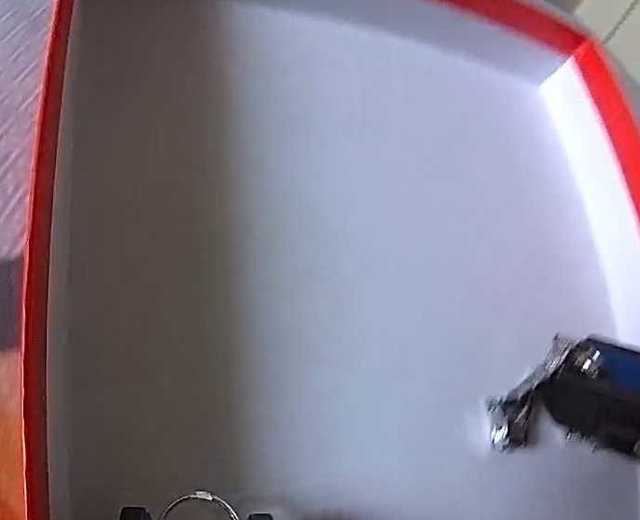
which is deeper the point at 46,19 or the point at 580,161 point at 580,161
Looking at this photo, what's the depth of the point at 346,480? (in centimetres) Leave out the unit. 13.0
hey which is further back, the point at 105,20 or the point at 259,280 point at 105,20
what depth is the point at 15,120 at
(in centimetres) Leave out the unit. 14.8
